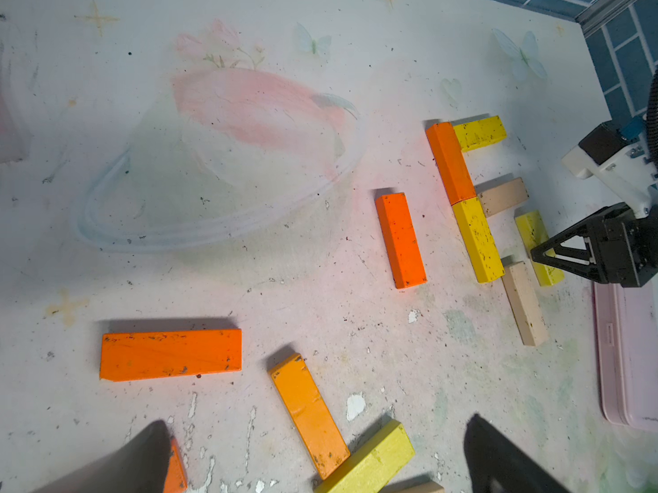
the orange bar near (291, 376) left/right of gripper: left
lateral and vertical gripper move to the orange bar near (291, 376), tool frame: left by 0.020m, down by 0.101m
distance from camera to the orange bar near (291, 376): 0.236m
